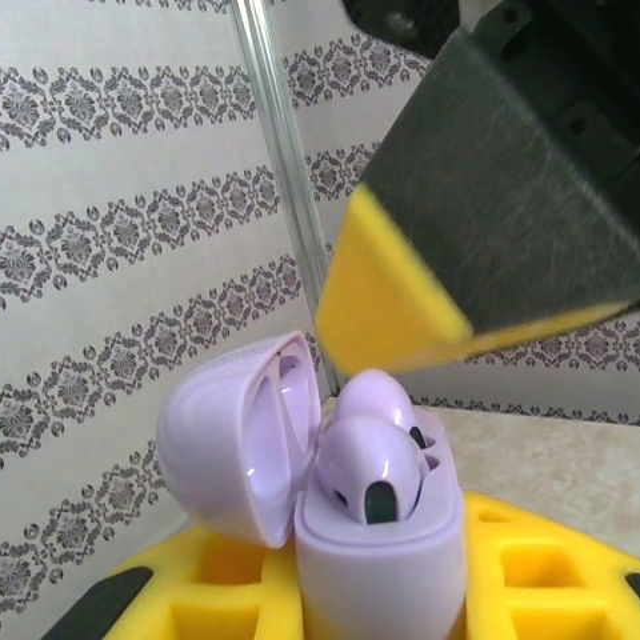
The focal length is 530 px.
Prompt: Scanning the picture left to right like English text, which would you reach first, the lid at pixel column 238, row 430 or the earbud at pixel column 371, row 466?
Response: the lid

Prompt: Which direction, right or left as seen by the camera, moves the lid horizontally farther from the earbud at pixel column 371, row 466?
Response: left

